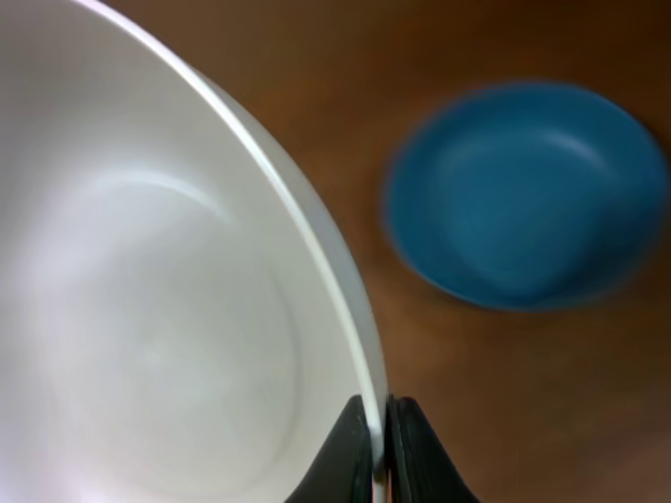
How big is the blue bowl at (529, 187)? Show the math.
True span ≈ 21.9 cm
Opposite edges: (386, 196), (670, 196)
Span in the image = 670 - 386 = 284 px
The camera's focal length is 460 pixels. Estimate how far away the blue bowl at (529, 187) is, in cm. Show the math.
Depth = focal length · true span / span in the image = 460 · 21.9 / 284 = 35.5 cm
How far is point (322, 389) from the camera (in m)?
0.133
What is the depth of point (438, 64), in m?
0.488
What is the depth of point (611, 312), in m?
0.324
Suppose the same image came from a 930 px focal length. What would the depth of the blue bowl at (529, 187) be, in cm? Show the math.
Depth = focal length · true span / span in the image = 930 · 21.9 / 284 = 71.7 cm
